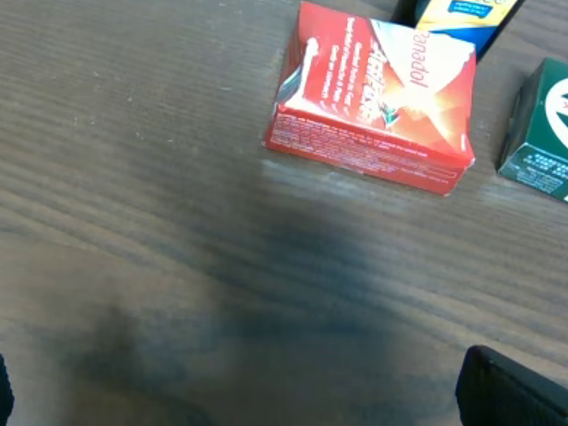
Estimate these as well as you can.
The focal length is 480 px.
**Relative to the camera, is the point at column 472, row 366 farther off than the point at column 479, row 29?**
no

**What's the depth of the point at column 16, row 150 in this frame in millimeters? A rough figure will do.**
200 millimeters

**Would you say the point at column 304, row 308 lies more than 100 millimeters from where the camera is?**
yes

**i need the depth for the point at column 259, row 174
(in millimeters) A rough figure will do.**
217 millimeters

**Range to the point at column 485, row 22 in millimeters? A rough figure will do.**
231 millimeters

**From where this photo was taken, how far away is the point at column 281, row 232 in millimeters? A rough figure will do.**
205 millimeters

